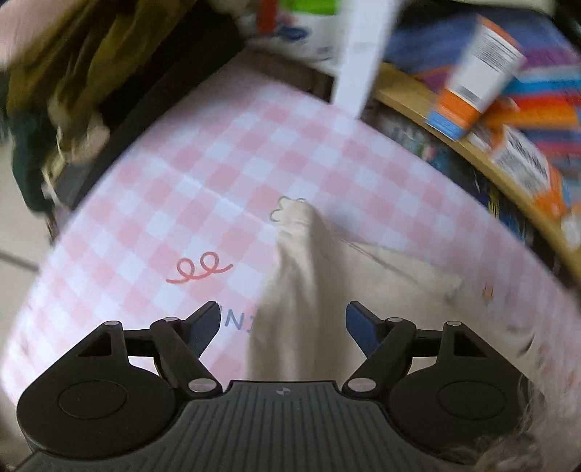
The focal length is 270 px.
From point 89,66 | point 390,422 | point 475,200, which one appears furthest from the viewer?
point 475,200

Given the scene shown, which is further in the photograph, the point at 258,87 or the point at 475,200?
the point at 258,87

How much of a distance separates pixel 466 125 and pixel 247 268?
0.884 feet

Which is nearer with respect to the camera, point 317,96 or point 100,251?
point 100,251

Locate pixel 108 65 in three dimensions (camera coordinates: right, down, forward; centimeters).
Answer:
(-16.2, -16.7, 17.7)

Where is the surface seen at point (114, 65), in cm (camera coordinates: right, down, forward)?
(-15.7, -16.6, 18.0)

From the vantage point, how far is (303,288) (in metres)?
0.214

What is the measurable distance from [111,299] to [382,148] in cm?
31.8

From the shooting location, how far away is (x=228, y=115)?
0.926ft

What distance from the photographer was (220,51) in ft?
0.980

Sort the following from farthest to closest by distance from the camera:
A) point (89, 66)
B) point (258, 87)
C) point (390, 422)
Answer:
point (258, 87)
point (89, 66)
point (390, 422)

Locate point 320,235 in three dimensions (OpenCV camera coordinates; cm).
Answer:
(3.4, -0.6, 22.8)

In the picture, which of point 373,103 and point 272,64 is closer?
point 373,103

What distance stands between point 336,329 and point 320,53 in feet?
1.153

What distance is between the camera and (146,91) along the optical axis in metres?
0.250

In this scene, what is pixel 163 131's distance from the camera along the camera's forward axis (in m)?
0.275

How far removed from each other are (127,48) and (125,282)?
22.2 centimetres

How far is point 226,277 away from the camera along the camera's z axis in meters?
0.226

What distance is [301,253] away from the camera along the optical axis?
219 millimetres

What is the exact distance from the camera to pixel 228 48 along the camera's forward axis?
1.005 ft

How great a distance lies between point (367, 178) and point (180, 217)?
186 mm

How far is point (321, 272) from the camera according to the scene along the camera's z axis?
0.221 metres

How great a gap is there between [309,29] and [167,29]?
0.192 m
